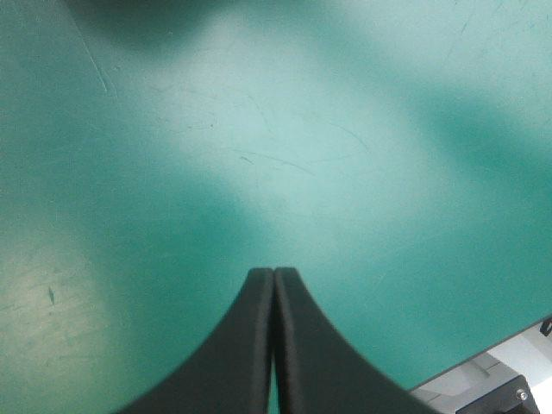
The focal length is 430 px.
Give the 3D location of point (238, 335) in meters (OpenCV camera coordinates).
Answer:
(-0.007, 0.029, 0.082)

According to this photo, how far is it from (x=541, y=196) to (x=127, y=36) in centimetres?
30.9

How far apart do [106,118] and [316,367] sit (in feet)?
0.800

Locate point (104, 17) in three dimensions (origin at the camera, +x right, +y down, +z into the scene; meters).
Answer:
(-0.107, -0.107, 0.274)

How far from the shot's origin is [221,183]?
284 mm

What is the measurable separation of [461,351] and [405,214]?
10.6 centimetres

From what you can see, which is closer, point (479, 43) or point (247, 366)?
point (247, 366)

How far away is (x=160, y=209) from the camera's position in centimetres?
27.9

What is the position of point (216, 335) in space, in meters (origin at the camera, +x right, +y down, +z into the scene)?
(-0.011, 0.029, 0.082)

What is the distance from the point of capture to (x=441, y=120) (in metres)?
0.304

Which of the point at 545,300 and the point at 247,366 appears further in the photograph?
the point at 545,300

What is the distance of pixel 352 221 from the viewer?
0.971 feet

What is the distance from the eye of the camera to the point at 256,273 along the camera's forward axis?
0.111m

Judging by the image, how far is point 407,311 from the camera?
0.301 meters

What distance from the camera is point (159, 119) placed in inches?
10.96

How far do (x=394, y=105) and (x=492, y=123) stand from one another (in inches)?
2.90

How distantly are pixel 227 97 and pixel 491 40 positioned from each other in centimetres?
19.3

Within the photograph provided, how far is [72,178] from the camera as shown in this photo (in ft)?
0.892

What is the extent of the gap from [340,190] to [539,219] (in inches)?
5.92

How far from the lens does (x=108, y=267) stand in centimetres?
27.5

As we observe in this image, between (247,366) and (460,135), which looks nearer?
(247,366)
